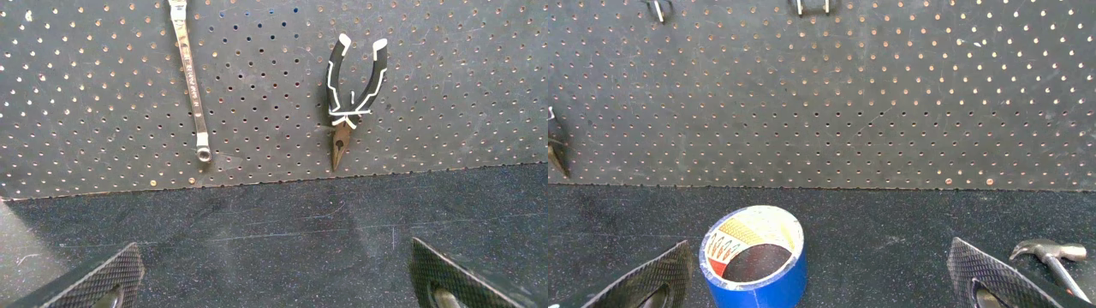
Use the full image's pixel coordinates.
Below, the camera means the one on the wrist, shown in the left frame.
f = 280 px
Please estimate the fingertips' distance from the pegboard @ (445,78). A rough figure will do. approximately 34 centimeters
